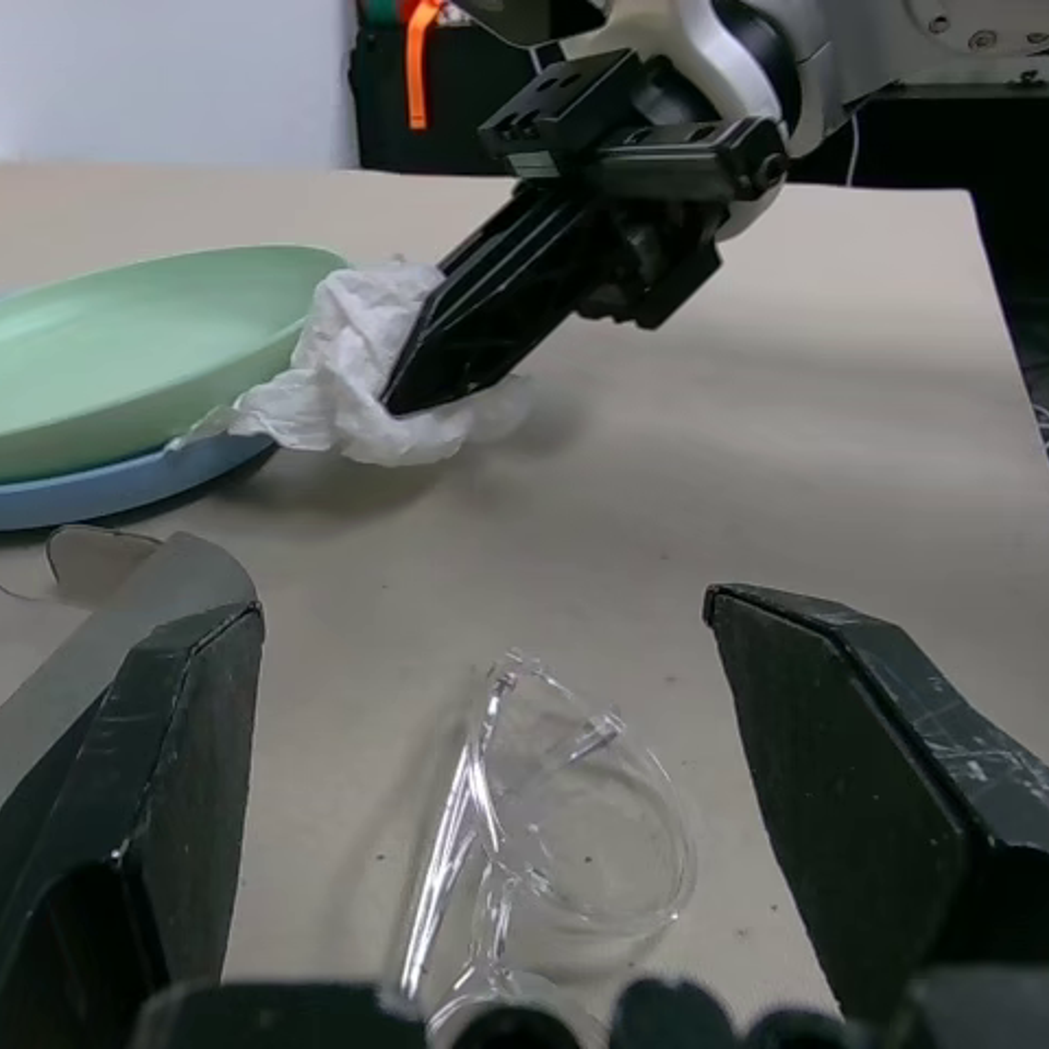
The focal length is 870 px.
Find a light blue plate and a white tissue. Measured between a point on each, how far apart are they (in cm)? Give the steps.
Light blue plate: pixel (134, 481), depth ≈ 25.5 cm
White tissue: pixel (320, 405), depth ≈ 23.5 cm
Offset across the image ≈ 6.0 cm
Depth offset = 25.5 - 23.5 = 2.0 cm
Straight-line distance = √(offset across the image² + depth offset²) = √(6.0² + 2.0²) = 6.3 cm
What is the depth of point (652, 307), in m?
0.233
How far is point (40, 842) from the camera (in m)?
0.061
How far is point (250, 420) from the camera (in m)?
0.239
